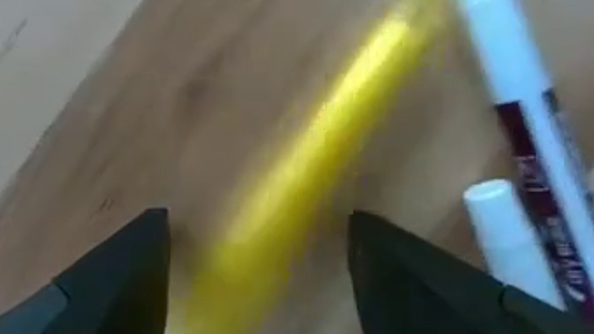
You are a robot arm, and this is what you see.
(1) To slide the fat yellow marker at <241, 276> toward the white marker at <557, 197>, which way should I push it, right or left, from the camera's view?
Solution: right
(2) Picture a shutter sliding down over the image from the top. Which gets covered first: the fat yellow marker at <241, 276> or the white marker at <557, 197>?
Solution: the white marker
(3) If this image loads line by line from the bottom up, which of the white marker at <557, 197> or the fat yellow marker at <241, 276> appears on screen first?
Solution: the fat yellow marker
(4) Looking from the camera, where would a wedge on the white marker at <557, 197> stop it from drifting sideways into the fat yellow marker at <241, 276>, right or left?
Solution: left
